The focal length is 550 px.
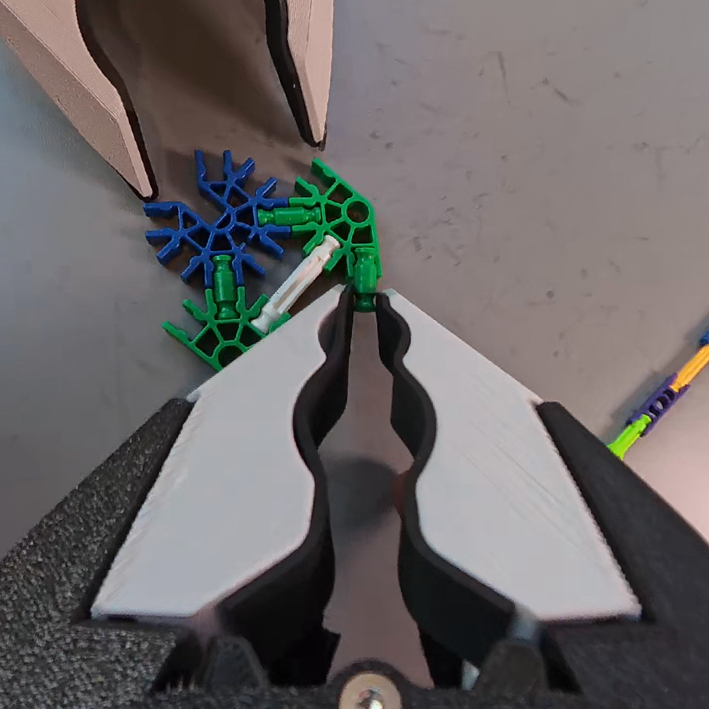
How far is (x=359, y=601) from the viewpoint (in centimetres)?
14.6

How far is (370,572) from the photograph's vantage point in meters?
0.148

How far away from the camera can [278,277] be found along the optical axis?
0.507 feet

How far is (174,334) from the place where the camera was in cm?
14.3

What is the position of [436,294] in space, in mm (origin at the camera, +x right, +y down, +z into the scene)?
(25, -18, 161)

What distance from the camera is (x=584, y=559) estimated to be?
0.069 metres

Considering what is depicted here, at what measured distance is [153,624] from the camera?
6.4 cm

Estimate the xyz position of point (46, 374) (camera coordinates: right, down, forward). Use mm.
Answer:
(-77, 5, 141)

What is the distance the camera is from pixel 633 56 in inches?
7.24

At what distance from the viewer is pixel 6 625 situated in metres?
0.063

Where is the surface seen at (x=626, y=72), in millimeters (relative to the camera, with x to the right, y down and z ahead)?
(92, -95, 183)

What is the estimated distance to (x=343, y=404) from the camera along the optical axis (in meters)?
0.120
